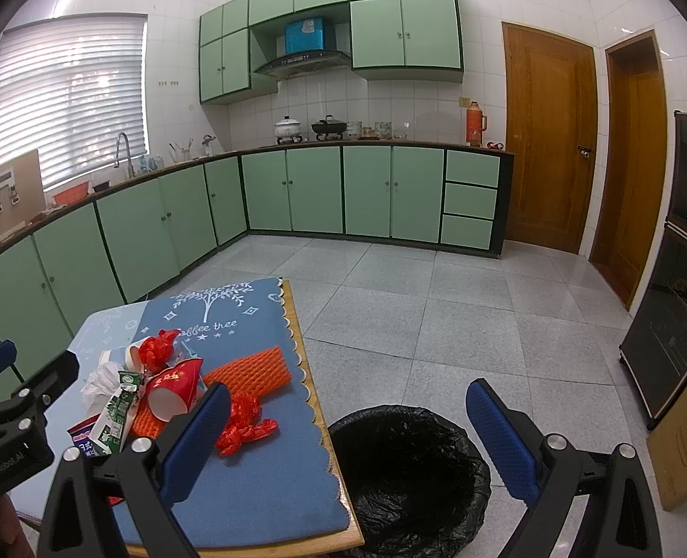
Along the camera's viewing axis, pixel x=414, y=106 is 208.7 cm out.
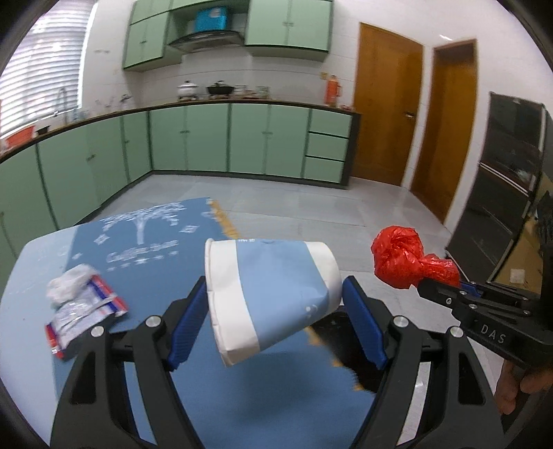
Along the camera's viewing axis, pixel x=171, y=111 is 170.3 cm out.
